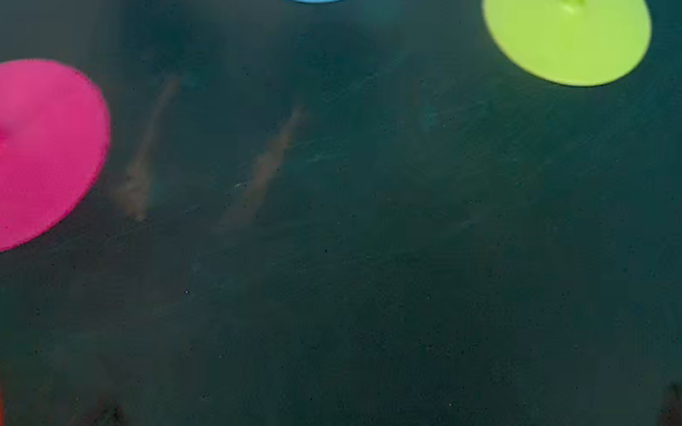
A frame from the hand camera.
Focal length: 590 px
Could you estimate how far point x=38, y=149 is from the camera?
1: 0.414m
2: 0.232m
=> 2
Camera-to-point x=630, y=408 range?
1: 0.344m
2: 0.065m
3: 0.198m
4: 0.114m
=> 3
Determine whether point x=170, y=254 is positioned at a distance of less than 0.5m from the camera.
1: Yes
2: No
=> 1
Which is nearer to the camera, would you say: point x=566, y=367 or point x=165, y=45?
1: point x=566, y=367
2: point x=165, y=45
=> 1
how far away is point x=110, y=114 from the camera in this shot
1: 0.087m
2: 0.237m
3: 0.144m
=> 2
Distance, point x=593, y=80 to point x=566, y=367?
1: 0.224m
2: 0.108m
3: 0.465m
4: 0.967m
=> 2
